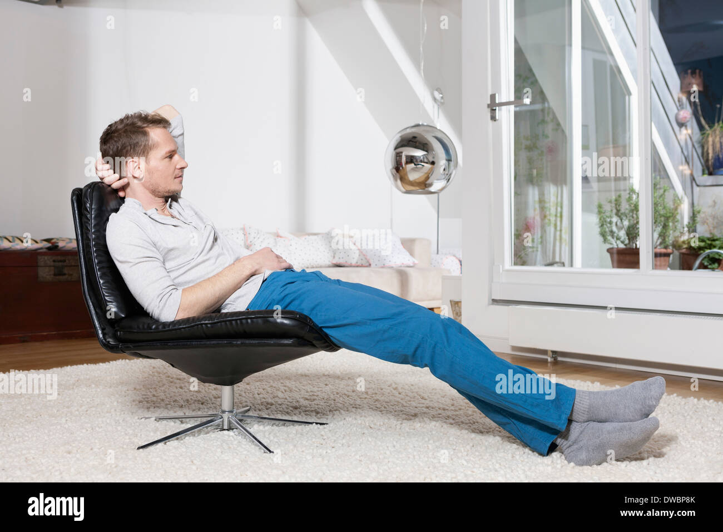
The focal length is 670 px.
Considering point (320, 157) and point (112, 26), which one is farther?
point (320, 157)

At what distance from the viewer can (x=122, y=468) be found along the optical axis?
1.58 m

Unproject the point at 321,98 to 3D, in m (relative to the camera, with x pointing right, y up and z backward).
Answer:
(-0.37, 1.56, -6.29)

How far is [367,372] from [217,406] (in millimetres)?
839

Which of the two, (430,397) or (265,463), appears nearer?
(265,463)

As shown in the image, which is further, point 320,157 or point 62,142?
point 320,157

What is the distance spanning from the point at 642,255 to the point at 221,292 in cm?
206

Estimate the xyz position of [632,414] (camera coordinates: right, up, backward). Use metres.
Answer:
(0.63, -0.35, -1.56)

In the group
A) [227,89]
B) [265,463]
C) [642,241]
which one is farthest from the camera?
[227,89]

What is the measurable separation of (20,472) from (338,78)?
17.6ft

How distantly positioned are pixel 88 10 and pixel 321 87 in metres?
2.11

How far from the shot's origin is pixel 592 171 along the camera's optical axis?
3264 millimetres

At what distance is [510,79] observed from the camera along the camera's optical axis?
11.5 feet

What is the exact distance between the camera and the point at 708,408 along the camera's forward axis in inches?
86.8

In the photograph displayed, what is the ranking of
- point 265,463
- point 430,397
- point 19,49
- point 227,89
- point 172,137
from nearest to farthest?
point 265,463
point 172,137
point 430,397
point 19,49
point 227,89

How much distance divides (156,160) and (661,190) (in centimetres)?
223

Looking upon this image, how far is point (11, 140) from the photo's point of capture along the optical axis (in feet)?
15.1

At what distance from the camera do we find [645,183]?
303 cm

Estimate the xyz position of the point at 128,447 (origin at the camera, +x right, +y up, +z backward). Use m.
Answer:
(-0.61, -0.48, -1.77)

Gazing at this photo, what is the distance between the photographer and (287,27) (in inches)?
239

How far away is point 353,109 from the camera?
21.4ft

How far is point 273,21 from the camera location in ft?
19.6
